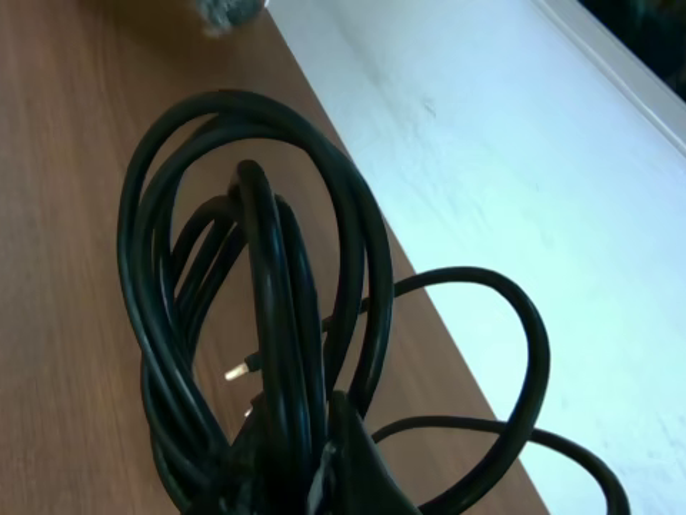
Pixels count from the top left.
**between the spot at pixel [653, 82] and the spot at pixel [439, 39] which is further from camera
A. the spot at pixel [439, 39] B. the spot at pixel [653, 82]**
A. the spot at pixel [439, 39]

**Check whether the spot at pixel [489, 434] lies at a greater depth than the spot at pixel [646, 356].
A. Yes B. No**
A. Yes

**Does the camera see the spot at pixel [562, 79] from a shorter distance than the spot at pixel [120, 396]?
A. No B. Yes**
A. No

**the depth at the spot at pixel [660, 241]?
A. 336 millimetres B. 1275 millimetres C. 817 millimetres D. 524 millimetres**
D. 524 millimetres

**What distance is there between the spot at pixel [660, 241] and the spot at pixel [653, 82]?
A. 331 millimetres B. 174 millimetres**
B. 174 millimetres

